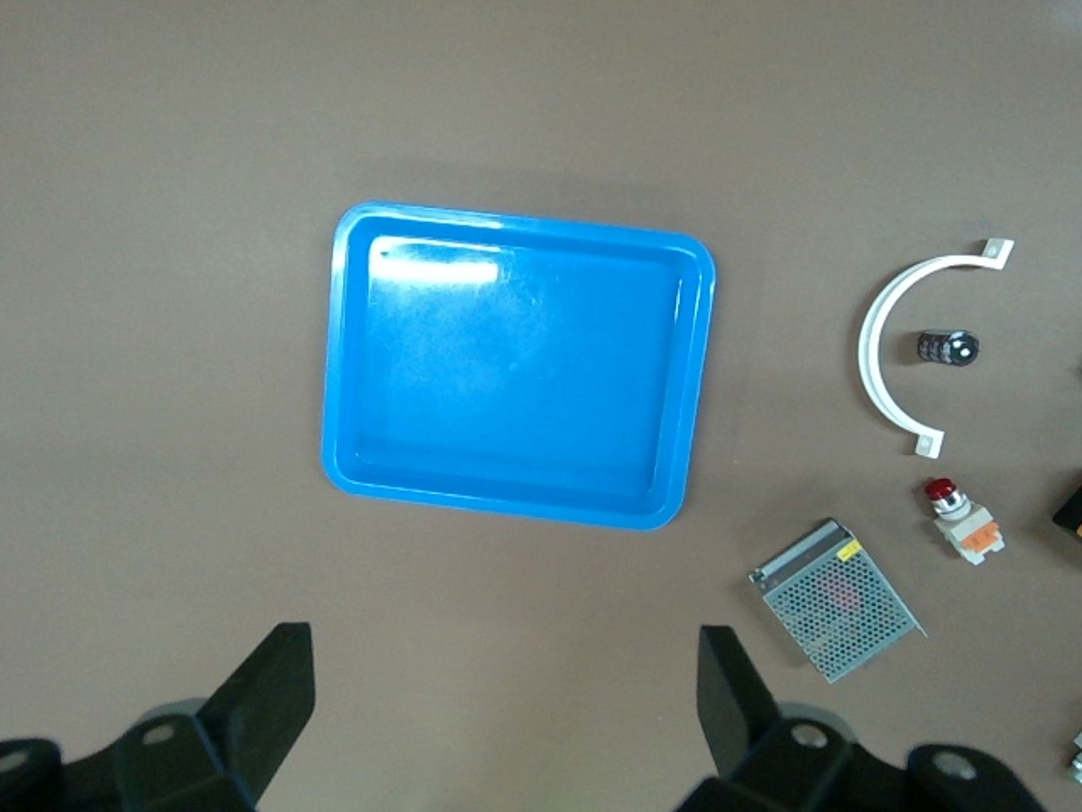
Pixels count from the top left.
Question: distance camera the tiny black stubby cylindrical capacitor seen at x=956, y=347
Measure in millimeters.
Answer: Roughly 540 mm.

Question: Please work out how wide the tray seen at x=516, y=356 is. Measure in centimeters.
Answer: Roughly 33.5 cm.

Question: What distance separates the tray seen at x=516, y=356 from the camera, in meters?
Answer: Roughly 0.609 m.

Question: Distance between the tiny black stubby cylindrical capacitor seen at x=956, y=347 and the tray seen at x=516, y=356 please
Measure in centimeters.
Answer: Roughly 37.5 cm.

